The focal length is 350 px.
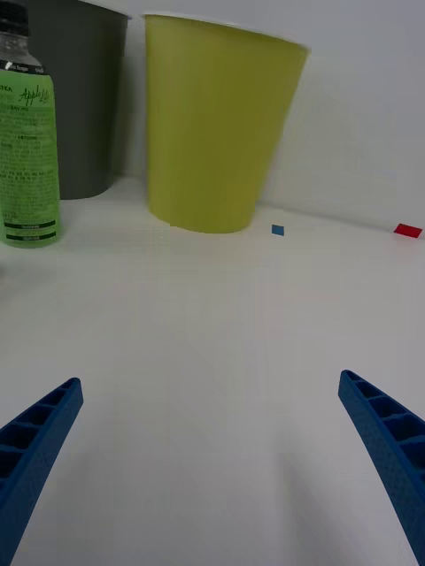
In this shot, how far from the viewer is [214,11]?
1.587 feet

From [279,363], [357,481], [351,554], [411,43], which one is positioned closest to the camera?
[351,554]

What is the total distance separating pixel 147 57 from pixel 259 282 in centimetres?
29.3

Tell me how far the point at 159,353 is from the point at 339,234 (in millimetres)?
411

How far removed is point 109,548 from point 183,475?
0.161 feet

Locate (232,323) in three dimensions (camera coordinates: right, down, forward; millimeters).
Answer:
(19, 36, 318)

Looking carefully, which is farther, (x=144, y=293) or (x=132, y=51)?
(x=132, y=51)

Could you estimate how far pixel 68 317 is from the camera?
0.285m

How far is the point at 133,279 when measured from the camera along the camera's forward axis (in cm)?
34.9

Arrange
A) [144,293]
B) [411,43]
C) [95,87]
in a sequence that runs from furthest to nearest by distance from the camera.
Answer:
[411,43] > [95,87] > [144,293]

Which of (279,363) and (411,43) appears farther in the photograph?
(411,43)

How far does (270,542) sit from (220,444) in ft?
0.185

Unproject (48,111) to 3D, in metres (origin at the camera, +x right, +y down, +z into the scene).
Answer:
(-0.144, -0.152, 0.304)

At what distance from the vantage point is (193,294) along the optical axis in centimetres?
34.5

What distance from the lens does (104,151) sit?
1.635ft

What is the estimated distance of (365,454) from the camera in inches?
8.86

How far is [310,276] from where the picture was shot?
0.423 meters

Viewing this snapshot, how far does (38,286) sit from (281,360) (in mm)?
224

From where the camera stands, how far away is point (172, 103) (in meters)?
0.395

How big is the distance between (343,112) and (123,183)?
1.216 feet

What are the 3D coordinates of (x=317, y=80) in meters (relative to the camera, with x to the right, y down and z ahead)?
(0.159, -0.306, 0.516)

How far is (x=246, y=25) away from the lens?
0.488 meters

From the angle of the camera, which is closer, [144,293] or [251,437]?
[251,437]
